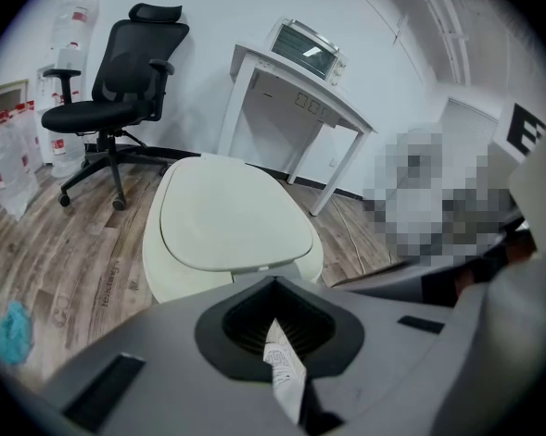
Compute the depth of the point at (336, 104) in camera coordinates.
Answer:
52.2 centimetres
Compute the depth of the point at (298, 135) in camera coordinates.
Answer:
113.5 centimetres
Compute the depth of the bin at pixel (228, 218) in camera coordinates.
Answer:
14.9 centimetres
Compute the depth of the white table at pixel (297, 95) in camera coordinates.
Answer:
63.3 centimetres
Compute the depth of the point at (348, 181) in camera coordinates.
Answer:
176.6 centimetres
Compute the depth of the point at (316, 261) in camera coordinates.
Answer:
15.6 centimetres
